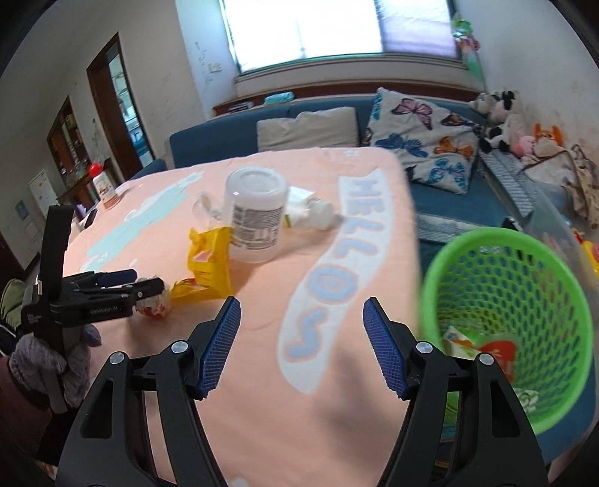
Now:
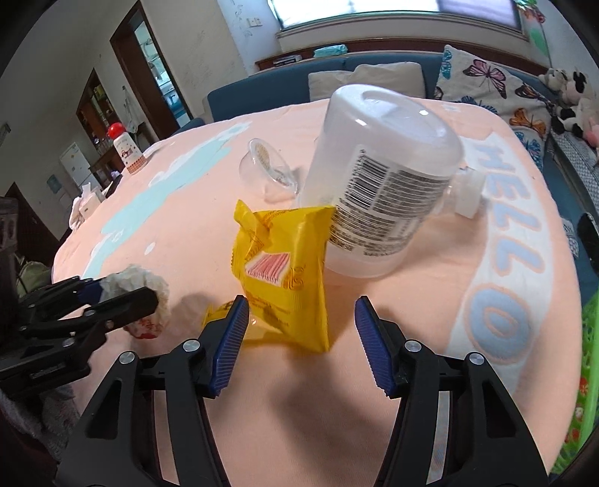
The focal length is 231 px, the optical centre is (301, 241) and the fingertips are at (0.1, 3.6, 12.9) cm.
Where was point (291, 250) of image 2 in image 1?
[212, 246]
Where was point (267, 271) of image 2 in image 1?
[202, 257]
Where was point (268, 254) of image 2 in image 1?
[204, 251]
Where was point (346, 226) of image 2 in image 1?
[236, 235]
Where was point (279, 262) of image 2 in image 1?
[207, 253]
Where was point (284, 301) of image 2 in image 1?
[208, 268]
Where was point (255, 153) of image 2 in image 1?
[201, 201]
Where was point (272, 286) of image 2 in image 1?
[203, 262]
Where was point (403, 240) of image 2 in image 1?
[264, 241]
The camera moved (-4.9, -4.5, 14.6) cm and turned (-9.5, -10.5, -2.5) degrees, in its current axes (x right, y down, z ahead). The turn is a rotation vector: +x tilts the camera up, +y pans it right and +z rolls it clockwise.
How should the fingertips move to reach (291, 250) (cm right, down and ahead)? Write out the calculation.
Same point in image 1: (212, 246)
Lens distortion: small
Without the rotation = (212, 246) rotated by (9.5, 10.5, 2.5) degrees = (258, 205)
Parallax in y = 205 - 250 = -45 px
Pixels from centre = 205 - 241 = -36 px
Depth = (focal length * move down - pixels from centre * move ahead) / parallax = (231 * (-4.5) - (-36) * 14.6) / (-45) = (-1039.5 - (-525.6)) / (-45) = -513.9 / (-45) = 11.4 cm
Right of the camera = (x - centre x) * depth / focal length = (291 - 301) * 11.4 / 231 = -0.5 cm
Down from the camera = (y - centre y) * depth / focal length = (250 - 241) * 11.4 / 231 = 0.4 cm
Offset = (right, down, depth) - fingertips = (-0.5, 0.4, 11.4) - (0.1, 3.6, 12.9) = (-0.6, -3.2, -1.5) cm
Between the fingers? no
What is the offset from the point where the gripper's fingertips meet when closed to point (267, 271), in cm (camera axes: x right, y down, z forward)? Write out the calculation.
Same point in image 1: (202, 257)
Lens distortion: small
Without the rotation = (202, 257) rotated by (9.5, 10.5, 2.5) degrees = (249, 215)
Parallax in y = 215 - 271 = -56 px
Pixels from centre = 215 - 241 = -26 px
Depth = (focal length * move down - pixels from centre * move ahead) / parallax = (231 * (-4.5) - (-26) * 14.6) / (-56) = (-1039.5 - (-379.6)) / (-56) = -659.9 / (-56) = 11.8 cm
Right of the camera = (x - centre x) * depth / focal length = (267 - 301) * 11.8 / 231 = -1.7 cm
Down from the camera = (y - centre y) * depth / focal length = (271 - 241) * 11.8 / 231 = 1.5 cm
Offset = (right, down, depth) - fingertips = (-1.7, 1.5, 11.8) - (0.1, 3.6, 12.9) = (-1.8, -2.1, -1.1) cm
Between the fingers? no
